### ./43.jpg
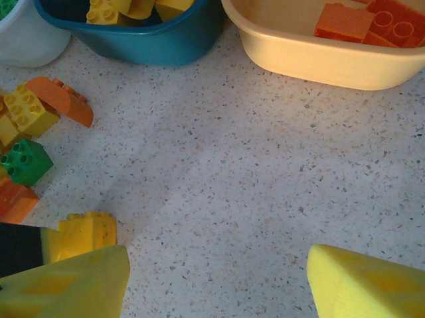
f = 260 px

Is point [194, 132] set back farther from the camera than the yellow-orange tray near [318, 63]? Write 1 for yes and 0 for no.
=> 1
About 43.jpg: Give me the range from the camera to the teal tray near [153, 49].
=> It's about 20.8 centimetres away.
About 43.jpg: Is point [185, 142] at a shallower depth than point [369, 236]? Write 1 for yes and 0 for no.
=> 0
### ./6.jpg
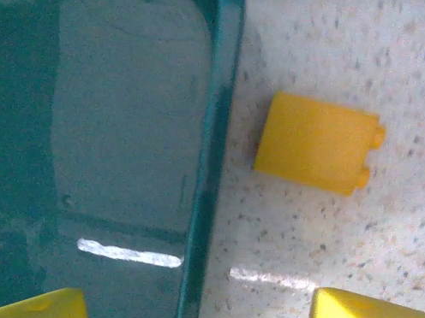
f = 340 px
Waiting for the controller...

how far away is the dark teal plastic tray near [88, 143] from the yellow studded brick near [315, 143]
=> Straight line: 10.4 centimetres.
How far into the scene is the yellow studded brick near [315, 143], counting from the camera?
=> Somewhere near 12.8 centimetres.
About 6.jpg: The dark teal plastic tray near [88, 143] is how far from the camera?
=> 16.1 centimetres from the camera.
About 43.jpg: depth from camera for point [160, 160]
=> Depth: 23.0 centimetres.
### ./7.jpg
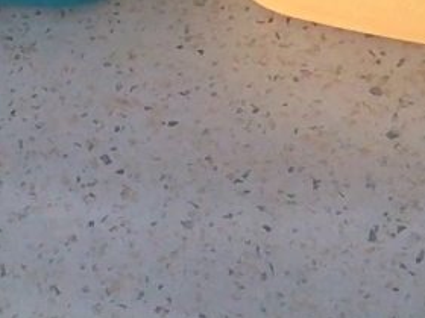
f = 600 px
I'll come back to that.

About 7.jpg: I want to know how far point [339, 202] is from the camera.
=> Looks like 20.9 centimetres.
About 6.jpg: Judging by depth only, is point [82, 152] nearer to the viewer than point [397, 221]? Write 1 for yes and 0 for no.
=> 0
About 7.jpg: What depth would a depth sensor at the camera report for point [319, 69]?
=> The camera is 22.7 centimetres from point [319, 69].
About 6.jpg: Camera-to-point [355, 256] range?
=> Estimated at 14.5 centimetres.
